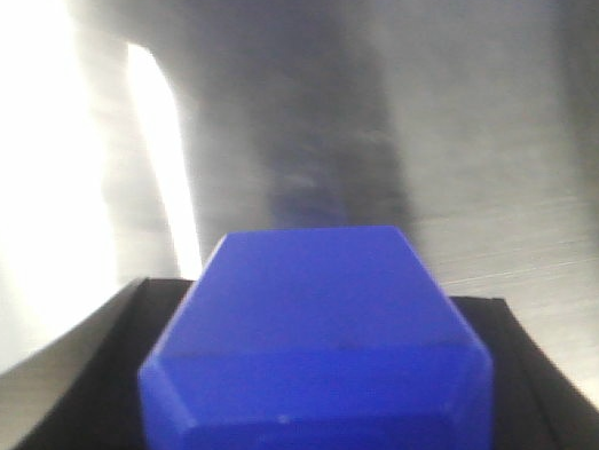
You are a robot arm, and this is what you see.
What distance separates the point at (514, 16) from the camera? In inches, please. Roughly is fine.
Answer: I'd estimate 9 inches.
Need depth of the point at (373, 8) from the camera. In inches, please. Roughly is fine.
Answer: It's about 9 inches away.
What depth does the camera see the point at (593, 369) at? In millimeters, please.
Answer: Close to 239 millimeters.
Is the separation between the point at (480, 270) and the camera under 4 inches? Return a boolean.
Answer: false
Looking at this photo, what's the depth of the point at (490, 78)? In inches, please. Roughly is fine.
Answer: Roughly 9 inches from the viewpoint.
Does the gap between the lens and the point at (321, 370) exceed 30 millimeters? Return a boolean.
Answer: true
